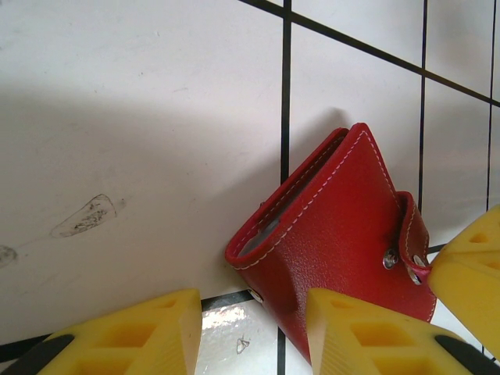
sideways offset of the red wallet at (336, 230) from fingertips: 3 centimeters right
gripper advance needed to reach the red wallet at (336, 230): 2 centimeters
